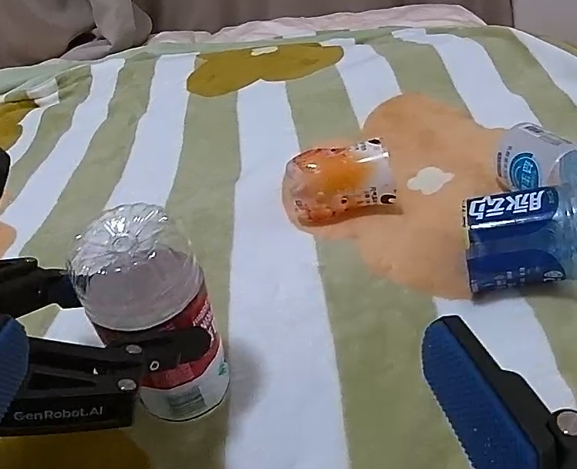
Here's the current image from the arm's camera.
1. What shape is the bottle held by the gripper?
Roughly cylindrical
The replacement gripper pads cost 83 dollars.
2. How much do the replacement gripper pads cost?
The replacement gripper pads cost 83 dollars.
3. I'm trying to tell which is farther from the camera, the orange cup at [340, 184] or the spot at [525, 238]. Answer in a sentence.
That would be the orange cup.
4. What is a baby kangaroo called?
A joey
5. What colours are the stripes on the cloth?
Green and white
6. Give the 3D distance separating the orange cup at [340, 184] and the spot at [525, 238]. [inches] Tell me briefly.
Around 6.0 in.
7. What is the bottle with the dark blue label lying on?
The striped cloth
